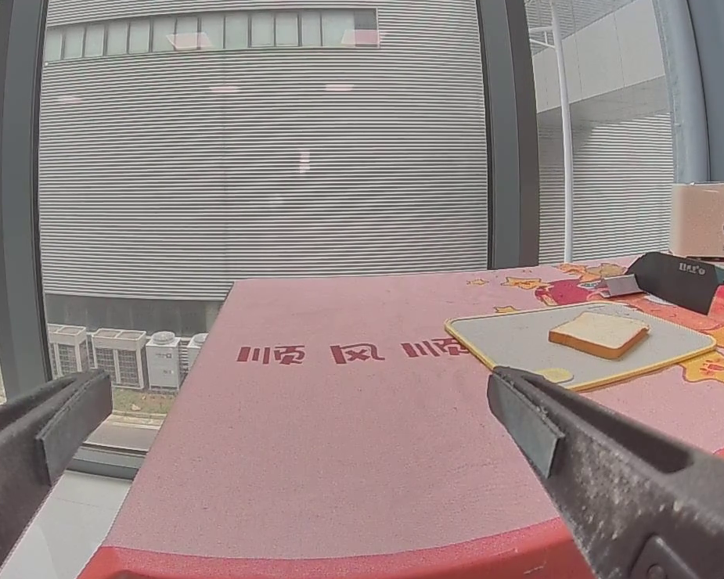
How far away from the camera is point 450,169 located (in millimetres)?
1157

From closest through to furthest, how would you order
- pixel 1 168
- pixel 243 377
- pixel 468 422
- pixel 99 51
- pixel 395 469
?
pixel 395 469, pixel 468 422, pixel 243 377, pixel 1 168, pixel 99 51

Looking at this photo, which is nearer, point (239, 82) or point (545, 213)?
point (239, 82)

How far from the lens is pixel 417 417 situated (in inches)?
12.25

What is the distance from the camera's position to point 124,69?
91.2 centimetres

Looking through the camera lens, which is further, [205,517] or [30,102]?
[30,102]

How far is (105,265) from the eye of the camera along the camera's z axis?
1.051m

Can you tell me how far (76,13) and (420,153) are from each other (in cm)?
115.6

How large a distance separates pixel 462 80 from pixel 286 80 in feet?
1.721

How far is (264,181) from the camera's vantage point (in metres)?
1.070

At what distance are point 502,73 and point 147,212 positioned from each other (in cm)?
108.9

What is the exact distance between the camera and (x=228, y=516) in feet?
0.667

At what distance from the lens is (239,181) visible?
105.7 cm

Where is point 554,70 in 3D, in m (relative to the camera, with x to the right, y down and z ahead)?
(0.624, -0.633, 1.093)

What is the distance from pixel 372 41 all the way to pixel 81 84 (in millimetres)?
892

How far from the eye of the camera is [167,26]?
35.48 inches

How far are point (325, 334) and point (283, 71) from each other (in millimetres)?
857

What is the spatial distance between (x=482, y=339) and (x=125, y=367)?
1108 mm

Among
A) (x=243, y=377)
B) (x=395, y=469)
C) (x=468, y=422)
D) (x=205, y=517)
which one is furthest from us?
(x=243, y=377)

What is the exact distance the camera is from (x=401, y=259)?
3.930ft

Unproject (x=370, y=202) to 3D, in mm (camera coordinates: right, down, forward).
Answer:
(28, -244, 1138)

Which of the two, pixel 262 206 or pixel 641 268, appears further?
pixel 262 206

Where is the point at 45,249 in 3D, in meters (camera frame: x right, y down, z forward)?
(-0.956, -0.071, 1.006)
